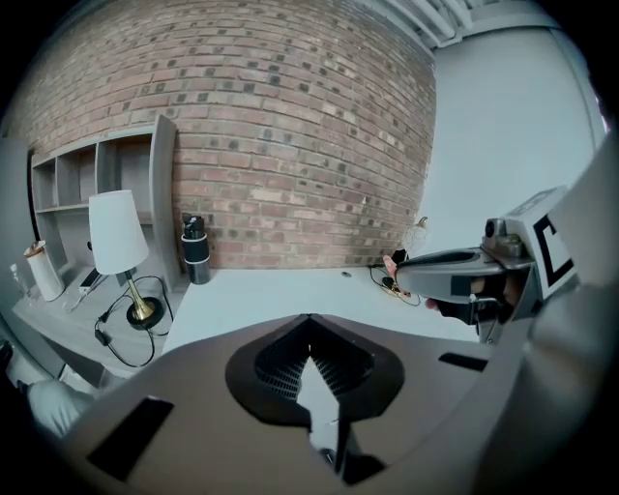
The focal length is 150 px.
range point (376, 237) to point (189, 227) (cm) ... 89.6
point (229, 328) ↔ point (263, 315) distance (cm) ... 10.8
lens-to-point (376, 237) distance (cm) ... 82.0
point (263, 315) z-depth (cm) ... 42.0
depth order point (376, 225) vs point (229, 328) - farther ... point (376, 225)
